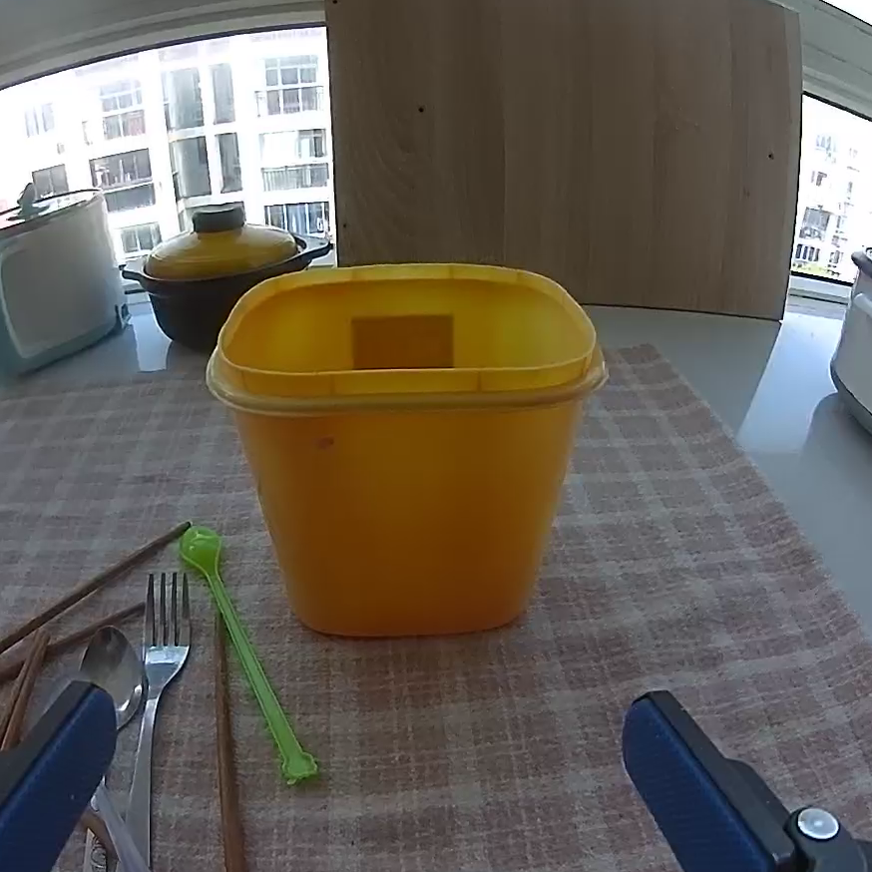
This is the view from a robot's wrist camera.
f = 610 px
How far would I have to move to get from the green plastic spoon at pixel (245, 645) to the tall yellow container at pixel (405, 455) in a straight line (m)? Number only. 0.133
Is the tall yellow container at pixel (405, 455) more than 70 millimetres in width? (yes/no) yes
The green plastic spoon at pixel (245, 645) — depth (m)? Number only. 0.284
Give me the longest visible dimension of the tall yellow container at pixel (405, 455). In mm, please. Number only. 174
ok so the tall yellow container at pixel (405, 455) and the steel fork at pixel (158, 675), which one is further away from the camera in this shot steel fork
